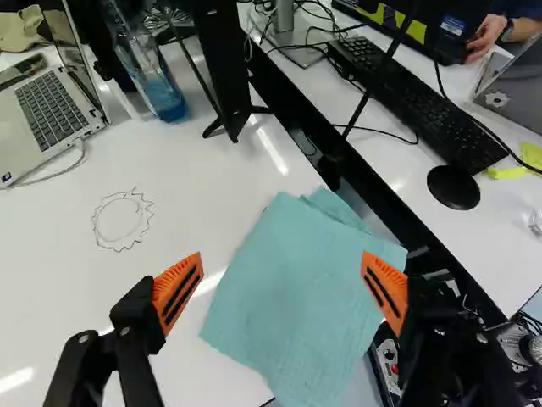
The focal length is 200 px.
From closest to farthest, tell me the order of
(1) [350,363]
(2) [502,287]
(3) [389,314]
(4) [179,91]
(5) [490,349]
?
(5) [490,349]
(3) [389,314]
(1) [350,363]
(2) [502,287]
(4) [179,91]

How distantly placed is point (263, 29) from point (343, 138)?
0.43 meters

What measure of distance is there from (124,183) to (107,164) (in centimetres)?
6.6

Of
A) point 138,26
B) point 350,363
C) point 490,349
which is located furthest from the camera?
point 138,26

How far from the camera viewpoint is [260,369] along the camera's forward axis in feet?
0.83

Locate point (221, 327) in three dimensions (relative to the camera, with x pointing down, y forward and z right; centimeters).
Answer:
(15.5, 27.0, -7.6)

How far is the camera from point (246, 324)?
0.886 feet

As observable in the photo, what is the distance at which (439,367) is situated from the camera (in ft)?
0.28

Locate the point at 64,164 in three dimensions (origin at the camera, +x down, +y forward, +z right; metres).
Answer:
(-0.092, 0.384, -0.416)

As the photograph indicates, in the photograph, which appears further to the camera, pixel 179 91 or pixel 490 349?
pixel 179 91

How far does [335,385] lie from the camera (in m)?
0.24

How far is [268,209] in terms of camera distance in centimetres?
32.5

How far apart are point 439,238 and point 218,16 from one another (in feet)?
1.37

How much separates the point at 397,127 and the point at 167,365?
1.821 ft

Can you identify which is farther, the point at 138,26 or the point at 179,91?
the point at 179,91

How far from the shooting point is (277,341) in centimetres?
26.2

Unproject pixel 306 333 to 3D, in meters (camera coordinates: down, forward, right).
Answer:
(0.160, 0.265, 0.037)

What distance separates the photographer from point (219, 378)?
0.25 metres

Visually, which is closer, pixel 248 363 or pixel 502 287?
pixel 248 363

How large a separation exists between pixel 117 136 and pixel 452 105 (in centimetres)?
69.7

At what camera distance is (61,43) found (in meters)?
0.40

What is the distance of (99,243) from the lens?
0.32 meters

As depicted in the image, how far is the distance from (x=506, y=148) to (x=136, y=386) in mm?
612
